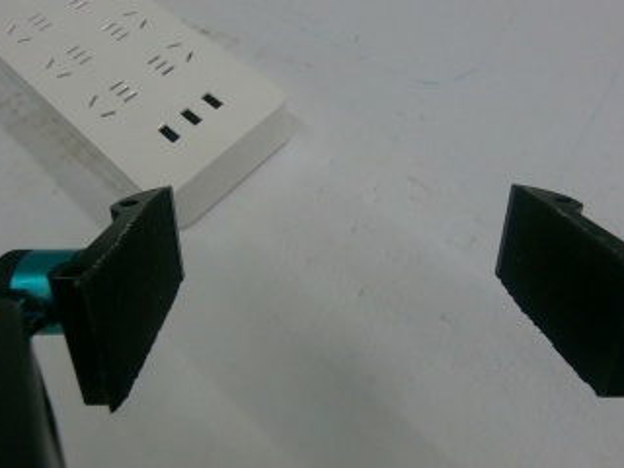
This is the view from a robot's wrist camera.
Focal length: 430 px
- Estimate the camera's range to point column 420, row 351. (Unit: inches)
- Close to 7.1 in.
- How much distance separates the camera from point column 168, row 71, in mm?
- I'd say 222 mm.
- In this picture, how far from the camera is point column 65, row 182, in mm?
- Around 227 mm.
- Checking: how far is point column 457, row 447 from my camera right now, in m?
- I'd say 0.164 m.
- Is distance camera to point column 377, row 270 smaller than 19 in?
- yep
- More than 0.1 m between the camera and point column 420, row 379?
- yep
